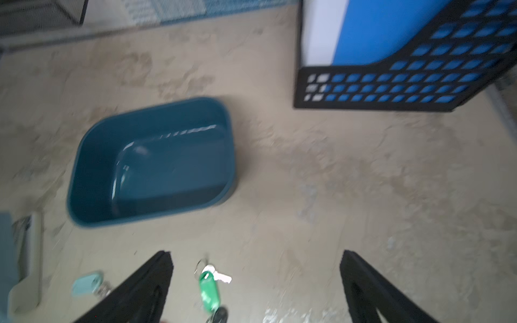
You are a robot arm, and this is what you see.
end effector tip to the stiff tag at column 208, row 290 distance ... 207 mm
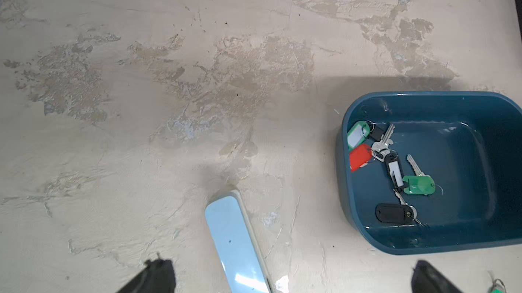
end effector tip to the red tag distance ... 247 mm
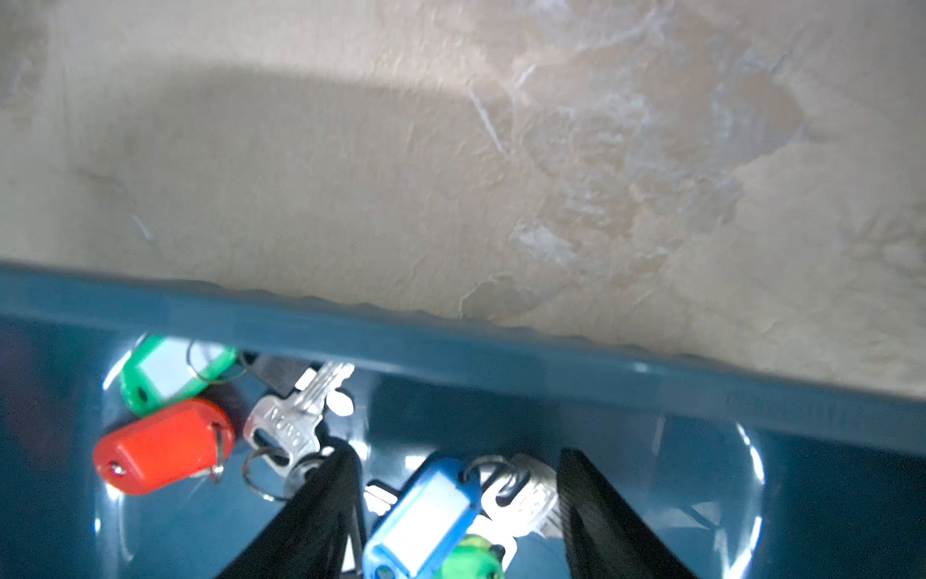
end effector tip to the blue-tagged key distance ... 20 mm
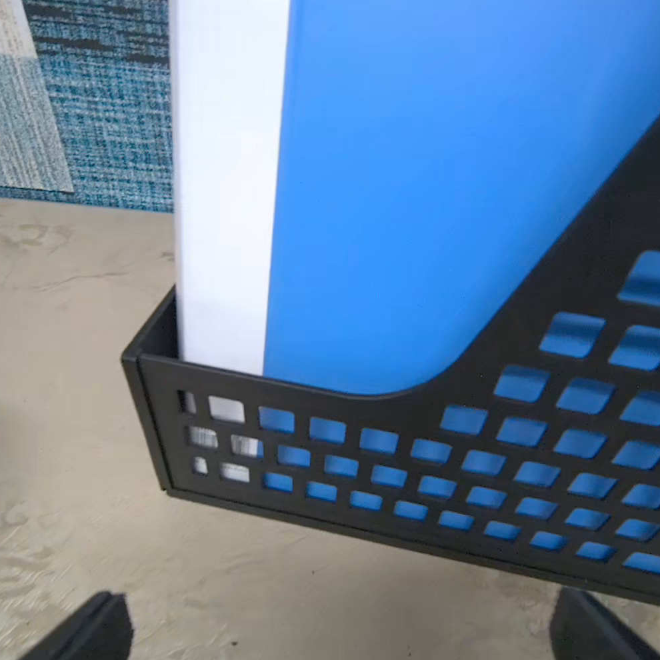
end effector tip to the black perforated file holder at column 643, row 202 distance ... 113 mm
